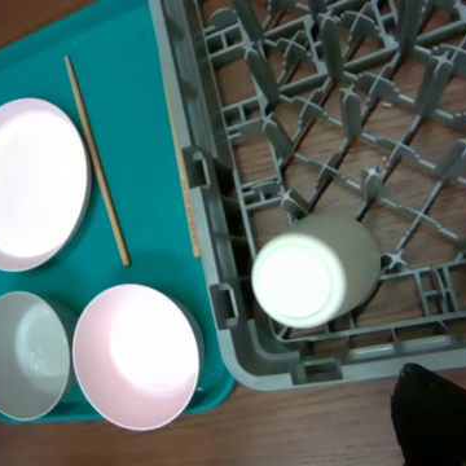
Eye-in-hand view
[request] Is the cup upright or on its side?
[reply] The cup is tipped over, leaning on its side.
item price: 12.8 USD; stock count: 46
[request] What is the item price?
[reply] 12.8 USD
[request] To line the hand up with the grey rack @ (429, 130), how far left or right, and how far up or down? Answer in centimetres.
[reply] 18.1 cm to the right and 0.9 cm up to line up with the grey rack @ (429, 130).
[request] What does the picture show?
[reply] A teal tray with bowls, a plate and chopsticks sits beside a grey dish rack holding a single cup, all on a wooden surface.
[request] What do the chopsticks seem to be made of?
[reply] They look like they are made of wood or bamboo.
